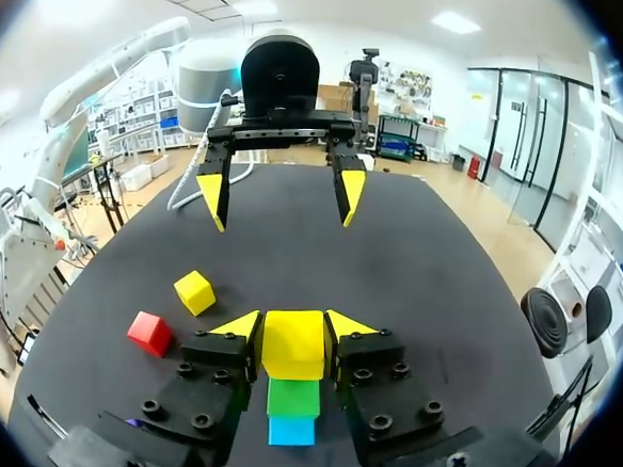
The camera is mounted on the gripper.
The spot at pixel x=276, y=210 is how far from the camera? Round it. Somewhere near 39 centimeters.
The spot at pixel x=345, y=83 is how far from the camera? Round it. Somewhere near 328 centimeters.
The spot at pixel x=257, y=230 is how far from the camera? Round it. Somewhere near 34 centimeters.
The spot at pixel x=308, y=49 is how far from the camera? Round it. Somewhere near 14 centimeters.
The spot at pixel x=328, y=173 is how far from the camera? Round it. Somewhere near 55 centimeters.
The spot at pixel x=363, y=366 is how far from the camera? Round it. Somewhere near 6 centimeters.
